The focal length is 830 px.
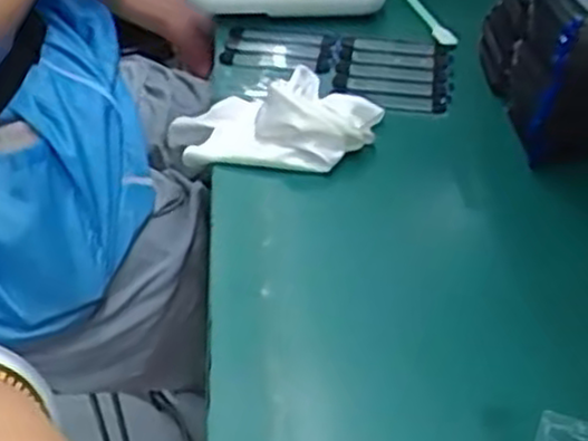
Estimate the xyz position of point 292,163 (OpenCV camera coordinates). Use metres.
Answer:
(0.000, -0.035, 0.519)

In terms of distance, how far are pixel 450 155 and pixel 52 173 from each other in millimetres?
342

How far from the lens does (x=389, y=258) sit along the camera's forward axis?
0.495 metres

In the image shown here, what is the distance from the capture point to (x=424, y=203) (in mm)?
525

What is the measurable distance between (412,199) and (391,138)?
1.91 inches

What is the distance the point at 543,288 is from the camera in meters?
0.493

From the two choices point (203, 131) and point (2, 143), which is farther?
point (2, 143)

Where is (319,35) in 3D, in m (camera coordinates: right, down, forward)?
(0.020, -0.142, 0.649)

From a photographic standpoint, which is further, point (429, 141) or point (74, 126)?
point (74, 126)

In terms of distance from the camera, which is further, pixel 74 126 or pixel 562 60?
pixel 74 126

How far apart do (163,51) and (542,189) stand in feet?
1.726

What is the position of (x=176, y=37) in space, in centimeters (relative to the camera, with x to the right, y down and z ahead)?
(-12.3, -19.3, 90.8)

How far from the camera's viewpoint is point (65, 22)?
787mm

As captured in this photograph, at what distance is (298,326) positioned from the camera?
451mm

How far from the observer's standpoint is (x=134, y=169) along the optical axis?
2.594 feet

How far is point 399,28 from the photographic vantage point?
2.158ft

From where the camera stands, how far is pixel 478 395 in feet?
1.532

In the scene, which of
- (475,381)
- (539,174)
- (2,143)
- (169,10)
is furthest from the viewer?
(169,10)

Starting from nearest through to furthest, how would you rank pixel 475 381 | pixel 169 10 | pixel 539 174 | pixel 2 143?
pixel 475 381
pixel 539 174
pixel 2 143
pixel 169 10

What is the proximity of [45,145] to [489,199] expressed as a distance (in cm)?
37.9

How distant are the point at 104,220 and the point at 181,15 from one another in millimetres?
268

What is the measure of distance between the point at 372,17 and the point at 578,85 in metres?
0.220

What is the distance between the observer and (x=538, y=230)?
51.3 centimetres
